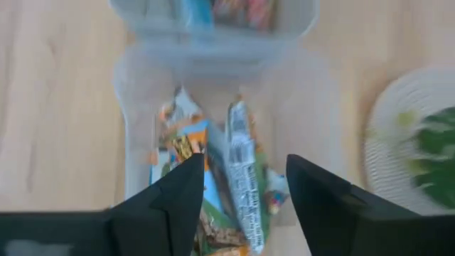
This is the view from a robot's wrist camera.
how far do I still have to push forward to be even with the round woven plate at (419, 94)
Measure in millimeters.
Around 136 mm forward.

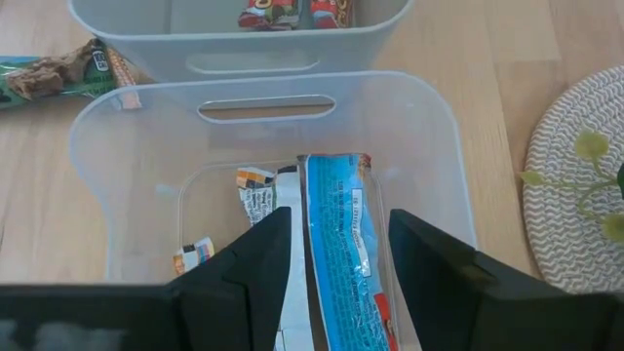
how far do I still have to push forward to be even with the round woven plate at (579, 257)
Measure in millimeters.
Around 50 mm forward.

